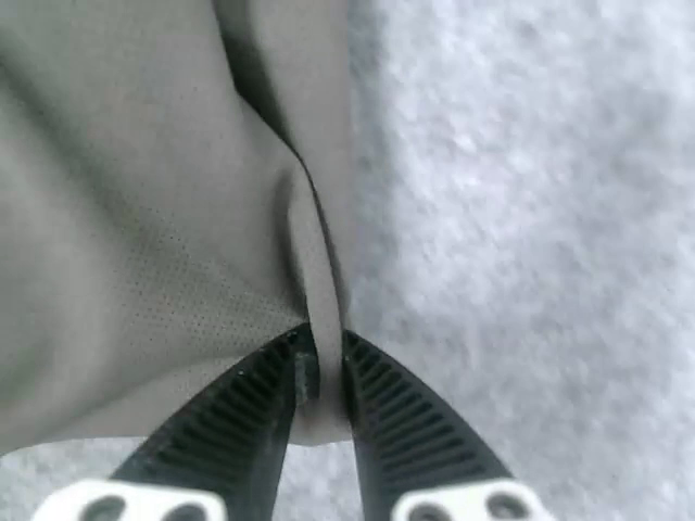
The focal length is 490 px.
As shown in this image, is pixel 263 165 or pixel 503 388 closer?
pixel 263 165

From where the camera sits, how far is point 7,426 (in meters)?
0.134

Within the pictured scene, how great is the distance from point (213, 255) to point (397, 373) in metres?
0.054

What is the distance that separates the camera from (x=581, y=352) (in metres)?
0.154

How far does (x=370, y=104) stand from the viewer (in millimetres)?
123

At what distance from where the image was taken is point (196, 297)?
124mm

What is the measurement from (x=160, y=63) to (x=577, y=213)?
0.112 meters

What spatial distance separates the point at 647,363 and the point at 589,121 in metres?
0.082

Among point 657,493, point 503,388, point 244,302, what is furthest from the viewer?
point 657,493

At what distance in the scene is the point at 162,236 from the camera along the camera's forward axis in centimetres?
12.0

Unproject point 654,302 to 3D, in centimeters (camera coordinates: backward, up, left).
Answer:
(-15.0, -1.3, -9.0)

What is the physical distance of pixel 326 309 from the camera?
0.123 m

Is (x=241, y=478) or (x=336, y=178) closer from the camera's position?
(x=241, y=478)

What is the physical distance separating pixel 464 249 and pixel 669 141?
0.201 feet

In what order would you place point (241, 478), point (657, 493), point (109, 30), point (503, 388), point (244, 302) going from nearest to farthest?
point (241, 478), point (109, 30), point (244, 302), point (503, 388), point (657, 493)

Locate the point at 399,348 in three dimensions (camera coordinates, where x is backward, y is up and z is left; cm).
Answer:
(-14.8, -2.7, -1.2)

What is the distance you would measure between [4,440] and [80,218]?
0.238 ft

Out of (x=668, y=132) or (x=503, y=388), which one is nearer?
(x=668, y=132)

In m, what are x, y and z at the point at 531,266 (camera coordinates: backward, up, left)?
(-0.142, -0.002, -0.050)

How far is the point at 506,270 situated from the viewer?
142mm

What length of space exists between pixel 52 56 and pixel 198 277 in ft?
0.189

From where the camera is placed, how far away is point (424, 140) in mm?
127

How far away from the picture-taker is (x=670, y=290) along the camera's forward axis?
0.488 ft
